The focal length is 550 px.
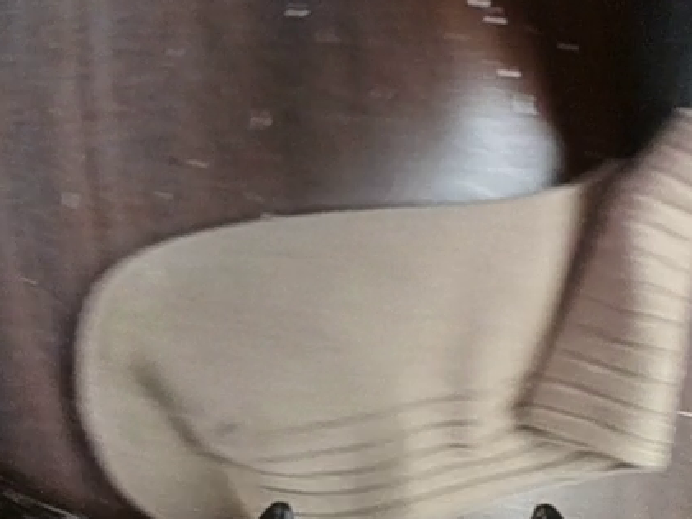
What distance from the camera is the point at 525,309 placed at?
12.7 cm

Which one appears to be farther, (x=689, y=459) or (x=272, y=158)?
(x=689, y=459)

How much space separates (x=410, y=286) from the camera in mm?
124

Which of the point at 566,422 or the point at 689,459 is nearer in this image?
the point at 566,422

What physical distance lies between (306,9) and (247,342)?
0.078 meters

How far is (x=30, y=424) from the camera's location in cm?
11.0

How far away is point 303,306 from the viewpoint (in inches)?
4.75

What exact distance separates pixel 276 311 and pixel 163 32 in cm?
6.9

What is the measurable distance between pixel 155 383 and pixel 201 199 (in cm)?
4.2

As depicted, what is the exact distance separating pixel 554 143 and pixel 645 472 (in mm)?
100

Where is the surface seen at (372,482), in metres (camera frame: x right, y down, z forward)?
(0.005, 0.052, 0.123)

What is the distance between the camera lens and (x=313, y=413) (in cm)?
12.1

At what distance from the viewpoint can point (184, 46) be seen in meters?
0.117

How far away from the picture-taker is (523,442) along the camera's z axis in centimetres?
12.8

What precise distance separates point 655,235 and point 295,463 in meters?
0.096

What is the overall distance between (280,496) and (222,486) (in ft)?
0.044

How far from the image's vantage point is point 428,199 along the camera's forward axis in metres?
0.127

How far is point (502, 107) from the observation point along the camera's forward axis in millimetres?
131

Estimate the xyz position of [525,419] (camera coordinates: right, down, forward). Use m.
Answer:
(0.043, 0.039, 0.125)

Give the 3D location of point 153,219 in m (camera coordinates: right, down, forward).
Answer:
(-0.042, -0.009, 0.116)
